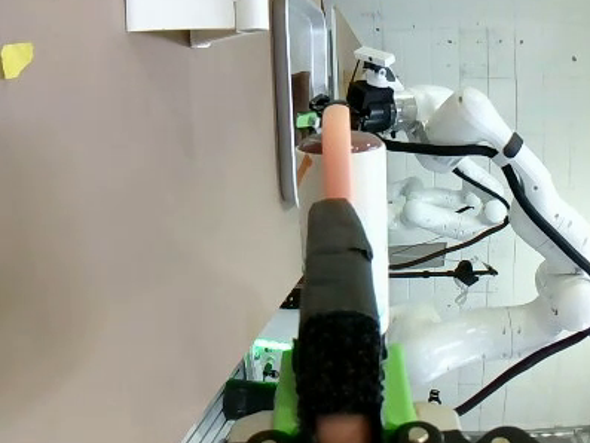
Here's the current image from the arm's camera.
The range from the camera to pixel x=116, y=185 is 37 cm.
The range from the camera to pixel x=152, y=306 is 42 cm.
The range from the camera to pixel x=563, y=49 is 357 cm.
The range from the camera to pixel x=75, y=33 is 31 cm.
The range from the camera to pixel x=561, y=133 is 369 cm.
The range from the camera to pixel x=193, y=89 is 50 cm.
